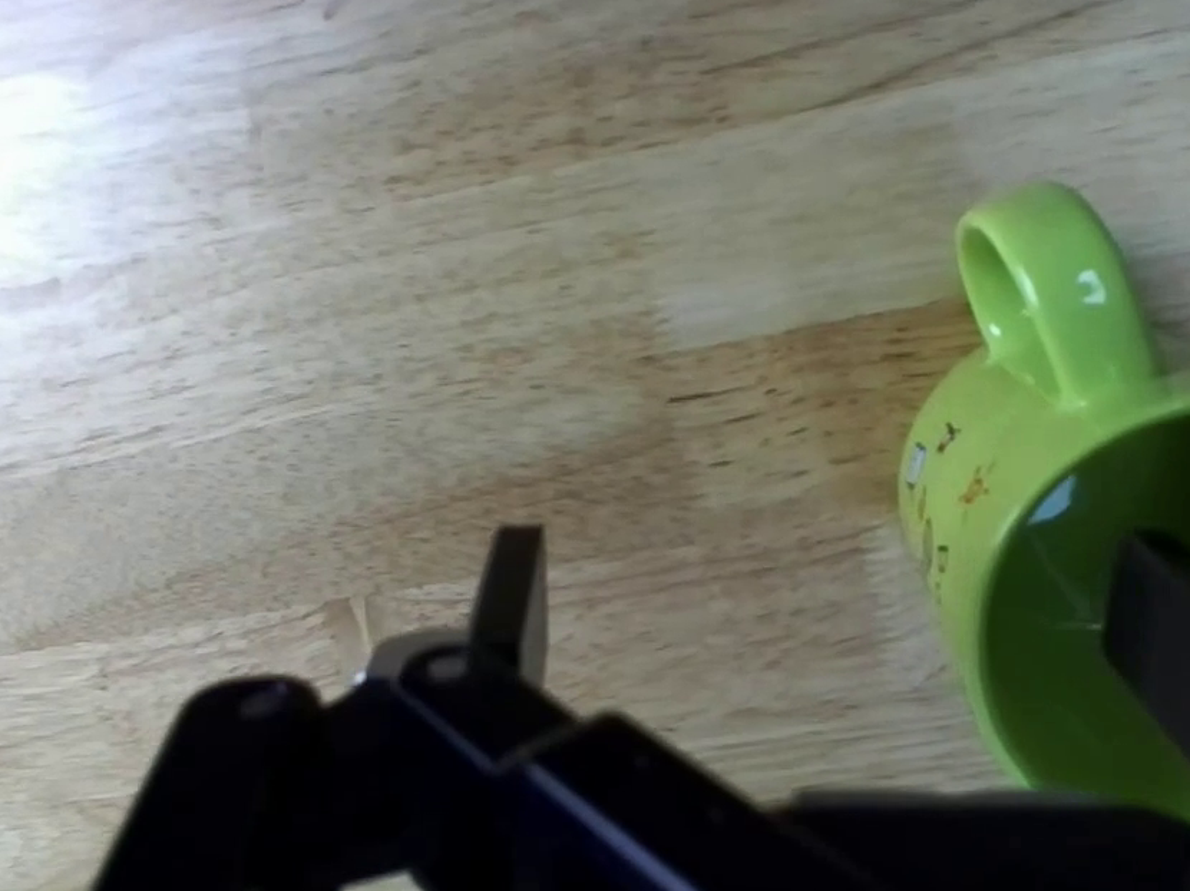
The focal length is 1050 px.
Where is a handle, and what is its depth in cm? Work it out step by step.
Position in the image: (1054, 308)
Endpoints: (1012, 191), (1090, 400)
Span in pixels = sqrt((1090 - 1012)^2 + (400 - 191)^2) = 223 px
True span ≈ 4.0 cm
Distance from the camera = focal length * true span / span in pixels = 1050 * 4.0 / 223 = 18.8 cm
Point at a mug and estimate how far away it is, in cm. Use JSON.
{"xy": [1080, 444], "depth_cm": 16.7}
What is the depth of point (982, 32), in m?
0.241
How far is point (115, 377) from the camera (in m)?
0.287
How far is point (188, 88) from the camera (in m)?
0.265
